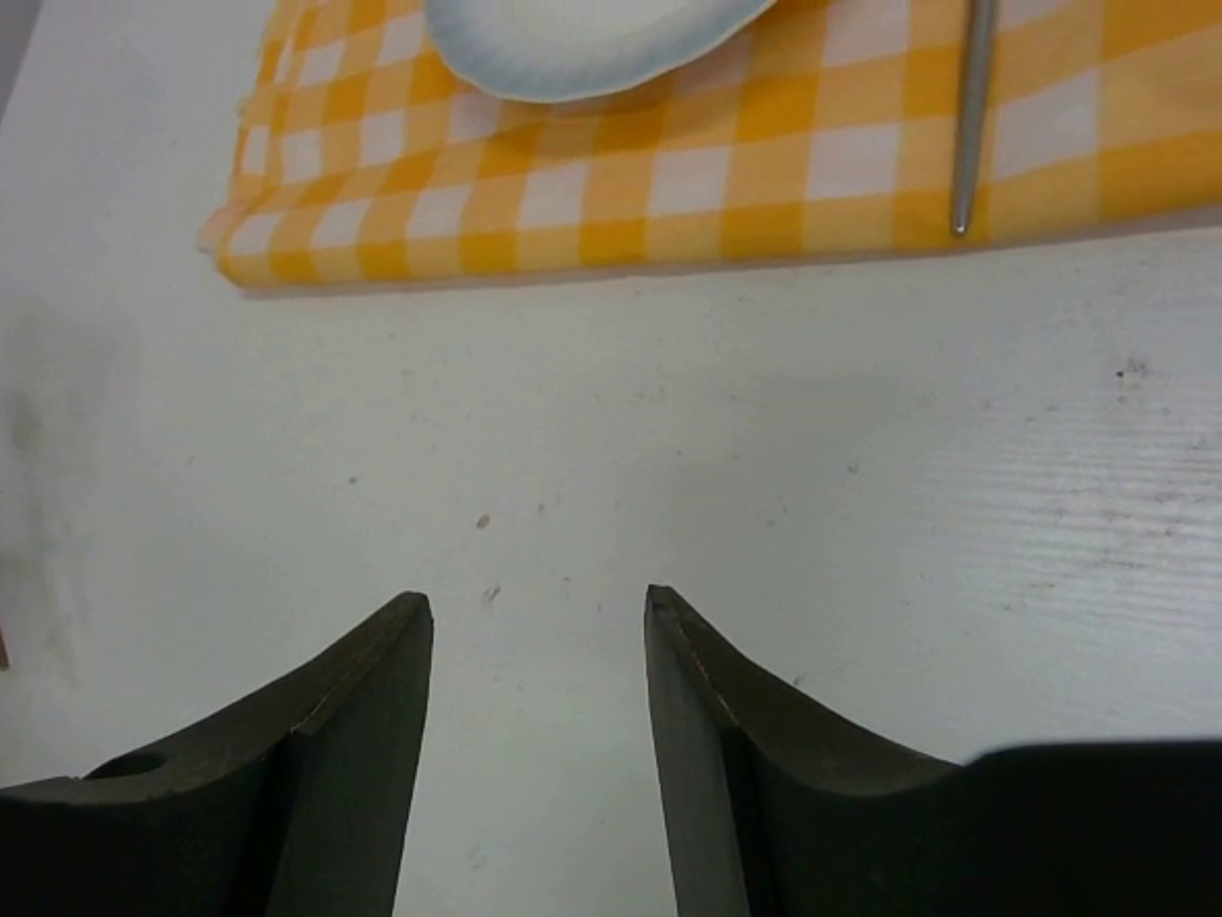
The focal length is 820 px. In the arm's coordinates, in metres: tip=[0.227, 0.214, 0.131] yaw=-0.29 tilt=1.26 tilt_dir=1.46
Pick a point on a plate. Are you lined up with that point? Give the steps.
Plate: at (523, 50)
Spot straight below the gripper: (737, 671)
Error right in the image ≈ -0.046 m
Error up in the image ≈ 0.221 m
Image right, in the arm's axes = (cos(yaw), sin(yaw)) = (cos(-0.29), sin(-0.29)) = (0.958, -0.286)
Image up, in the arm's axes = (-sin(yaw), cos(yaw)) = (0.286, 0.958)
Move = error right × image right + error up × image up = -0.046 × (0.958, -0.286) + 0.221 × (0.286, 0.958) = (0.019, 0.225) m
Target = tip + move = (0.227, 0.214) + (0.019, 0.225) = (0.246, 0.439) m
Length of the move = √(0.019² + 0.225²) = 0.226 m
Lined up (within 0.02 m)? 0.226 ≥ 0.02, so no
